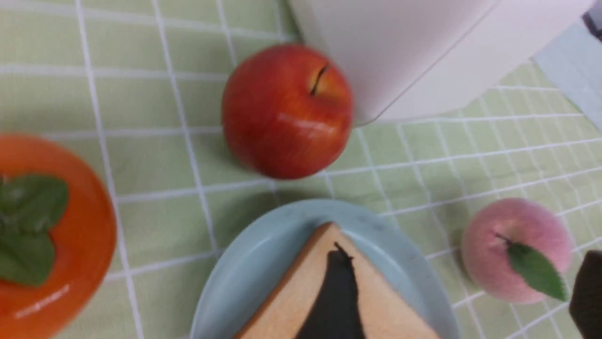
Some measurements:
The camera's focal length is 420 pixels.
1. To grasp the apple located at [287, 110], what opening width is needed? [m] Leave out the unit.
0.076
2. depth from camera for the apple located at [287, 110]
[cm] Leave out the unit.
22.4
